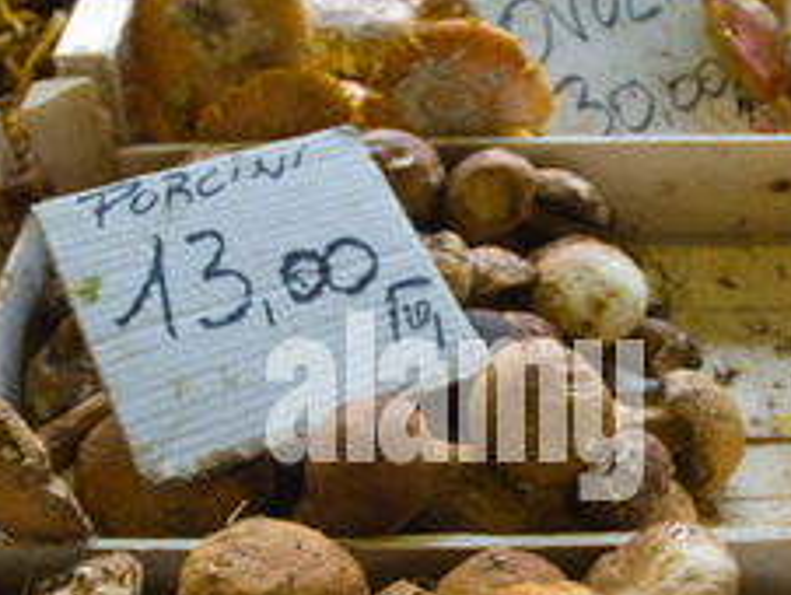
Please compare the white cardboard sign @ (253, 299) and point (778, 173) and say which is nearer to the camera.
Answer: white cardboard sign @ (253, 299)
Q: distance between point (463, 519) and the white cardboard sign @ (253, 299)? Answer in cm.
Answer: 13.4
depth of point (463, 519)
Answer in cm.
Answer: 65.3
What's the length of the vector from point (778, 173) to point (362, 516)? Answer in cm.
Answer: 34.2
